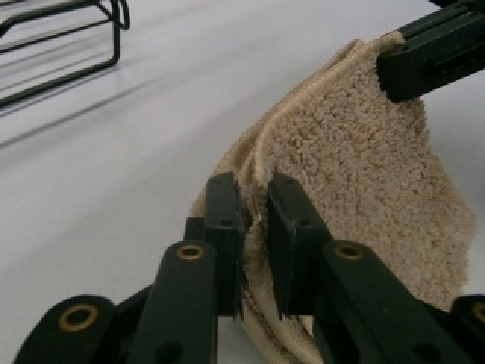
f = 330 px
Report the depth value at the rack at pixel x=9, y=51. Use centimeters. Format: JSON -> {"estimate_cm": 19.5}
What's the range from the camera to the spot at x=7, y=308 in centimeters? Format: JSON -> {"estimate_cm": 12.1}
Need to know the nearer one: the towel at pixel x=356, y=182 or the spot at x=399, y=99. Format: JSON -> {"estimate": "towel at pixel x=356, y=182"}
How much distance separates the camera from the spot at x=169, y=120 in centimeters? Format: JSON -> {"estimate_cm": 19.7}
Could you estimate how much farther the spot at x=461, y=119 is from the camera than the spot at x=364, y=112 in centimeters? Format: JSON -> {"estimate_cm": 13.7}
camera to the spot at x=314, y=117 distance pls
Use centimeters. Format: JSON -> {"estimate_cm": 12.0}
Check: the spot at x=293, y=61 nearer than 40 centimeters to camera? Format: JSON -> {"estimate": true}
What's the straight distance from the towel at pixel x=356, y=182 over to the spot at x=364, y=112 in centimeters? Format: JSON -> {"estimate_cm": 3.1}
